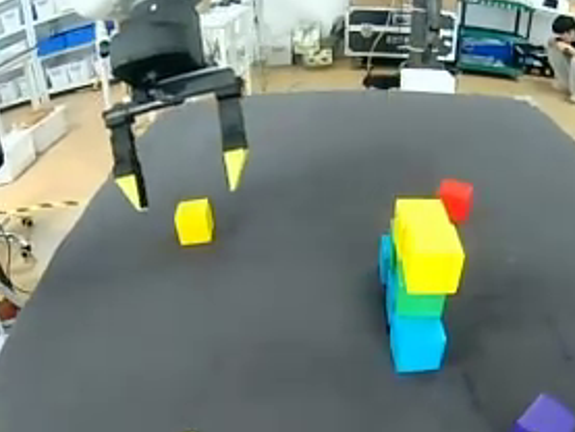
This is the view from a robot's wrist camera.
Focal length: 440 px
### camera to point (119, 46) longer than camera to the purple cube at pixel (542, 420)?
yep

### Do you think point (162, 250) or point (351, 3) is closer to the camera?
point (162, 250)

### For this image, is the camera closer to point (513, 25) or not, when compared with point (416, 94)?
nope

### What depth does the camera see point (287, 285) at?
35.2 centimeters

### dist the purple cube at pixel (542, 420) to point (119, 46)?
40.1 centimeters

